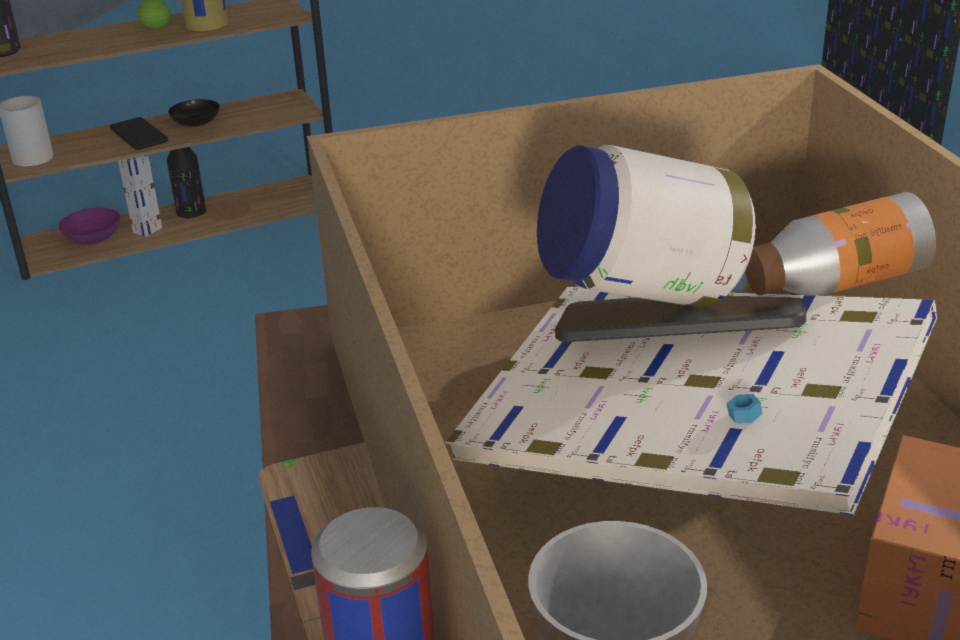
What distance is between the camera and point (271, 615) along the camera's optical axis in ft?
2.32

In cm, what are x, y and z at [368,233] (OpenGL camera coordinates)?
(-8.3, 6.4, -91.0)

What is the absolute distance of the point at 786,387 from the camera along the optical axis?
682 mm

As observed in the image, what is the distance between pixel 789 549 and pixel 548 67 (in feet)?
8.65

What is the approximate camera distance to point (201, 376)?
206.1cm

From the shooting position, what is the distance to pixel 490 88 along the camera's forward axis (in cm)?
313.0

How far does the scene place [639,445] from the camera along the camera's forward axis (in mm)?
679

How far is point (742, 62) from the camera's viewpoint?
10.566ft

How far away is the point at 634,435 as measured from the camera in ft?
2.26

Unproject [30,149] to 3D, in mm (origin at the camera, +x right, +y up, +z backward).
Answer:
(-844, 320, -2299)

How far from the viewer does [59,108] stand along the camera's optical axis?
3123 mm

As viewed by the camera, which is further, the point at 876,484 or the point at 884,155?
the point at 884,155

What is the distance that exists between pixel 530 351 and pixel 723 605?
0.664 feet

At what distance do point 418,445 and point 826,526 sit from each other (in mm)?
297

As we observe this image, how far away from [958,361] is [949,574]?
23.3cm

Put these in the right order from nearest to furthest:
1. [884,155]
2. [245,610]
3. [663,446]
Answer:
[663,446] < [884,155] < [245,610]

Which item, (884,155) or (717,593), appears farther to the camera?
(884,155)
